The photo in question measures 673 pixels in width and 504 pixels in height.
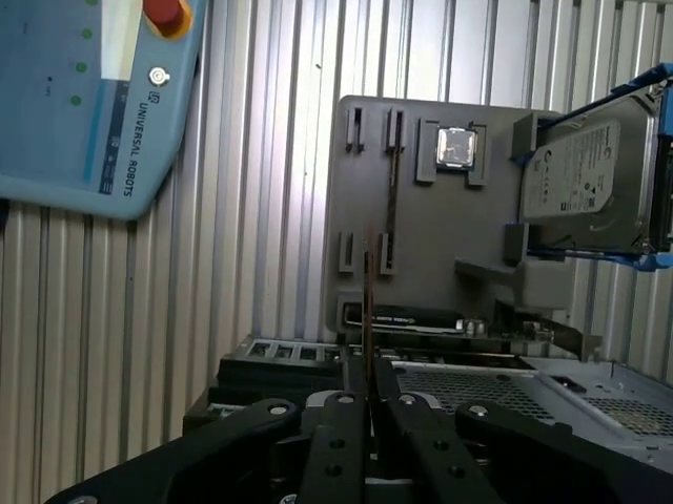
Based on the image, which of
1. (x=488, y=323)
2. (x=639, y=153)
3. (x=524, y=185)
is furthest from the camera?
(x=524, y=185)

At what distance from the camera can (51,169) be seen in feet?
1.133

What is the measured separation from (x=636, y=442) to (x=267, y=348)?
0.264 meters

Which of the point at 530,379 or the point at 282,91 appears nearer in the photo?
the point at 530,379

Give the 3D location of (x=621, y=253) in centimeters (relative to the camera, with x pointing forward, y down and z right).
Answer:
(25.6, -0.2, 17.7)

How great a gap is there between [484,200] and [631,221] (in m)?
0.144

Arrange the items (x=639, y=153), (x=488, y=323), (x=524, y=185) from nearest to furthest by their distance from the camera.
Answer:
(x=639, y=153) < (x=488, y=323) < (x=524, y=185)

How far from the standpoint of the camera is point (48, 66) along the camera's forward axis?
343 mm

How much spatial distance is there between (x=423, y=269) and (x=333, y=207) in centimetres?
10.0

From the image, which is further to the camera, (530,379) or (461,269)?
(461,269)

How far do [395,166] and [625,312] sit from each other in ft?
0.870

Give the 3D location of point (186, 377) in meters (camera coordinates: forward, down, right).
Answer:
(0.390, 0.114, -0.142)

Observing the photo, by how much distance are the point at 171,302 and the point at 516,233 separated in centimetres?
31.8

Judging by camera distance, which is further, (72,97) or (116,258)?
(116,258)

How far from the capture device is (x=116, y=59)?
342 mm

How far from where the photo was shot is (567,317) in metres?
0.397

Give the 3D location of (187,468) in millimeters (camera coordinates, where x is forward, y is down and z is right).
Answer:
(87, 45, -32)

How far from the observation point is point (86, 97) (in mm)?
345

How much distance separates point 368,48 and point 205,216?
215 millimetres

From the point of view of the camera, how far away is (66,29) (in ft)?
1.118

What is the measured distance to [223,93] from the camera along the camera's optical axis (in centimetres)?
37.6

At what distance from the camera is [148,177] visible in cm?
34.6

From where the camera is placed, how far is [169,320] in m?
0.387
